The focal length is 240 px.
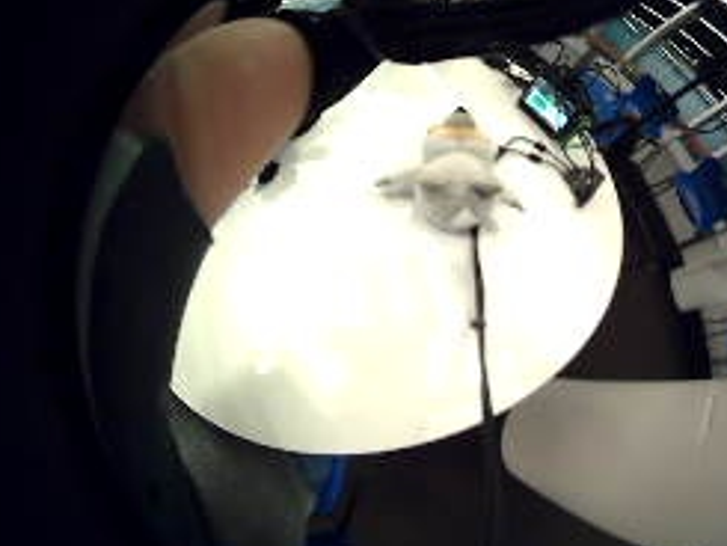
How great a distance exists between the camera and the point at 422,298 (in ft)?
0.76

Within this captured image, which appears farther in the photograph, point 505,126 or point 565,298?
point 505,126

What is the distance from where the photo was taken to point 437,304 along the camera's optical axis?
0.748 feet

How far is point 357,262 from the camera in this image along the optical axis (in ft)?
0.82

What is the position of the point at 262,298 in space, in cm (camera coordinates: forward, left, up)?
(24.4, 10.6, -2.4)

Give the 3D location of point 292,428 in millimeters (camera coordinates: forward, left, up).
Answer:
(197, 80, -138)

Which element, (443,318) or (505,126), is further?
(505,126)

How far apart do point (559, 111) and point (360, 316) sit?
477mm

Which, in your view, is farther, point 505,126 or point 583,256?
point 505,126

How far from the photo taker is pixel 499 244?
9.94 inches

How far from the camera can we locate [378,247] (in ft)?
0.83

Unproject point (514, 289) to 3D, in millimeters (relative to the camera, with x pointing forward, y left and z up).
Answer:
(231, -164, -18)

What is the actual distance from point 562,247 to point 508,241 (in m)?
0.09

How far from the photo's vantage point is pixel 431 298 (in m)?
0.23

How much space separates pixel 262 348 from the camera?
0.23 meters

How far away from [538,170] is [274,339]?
43.3 cm

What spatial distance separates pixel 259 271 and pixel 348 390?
5.84 inches

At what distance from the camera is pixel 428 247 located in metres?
0.25

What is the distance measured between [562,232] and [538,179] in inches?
3.96

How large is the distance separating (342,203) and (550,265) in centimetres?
26.6

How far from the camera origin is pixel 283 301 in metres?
0.24
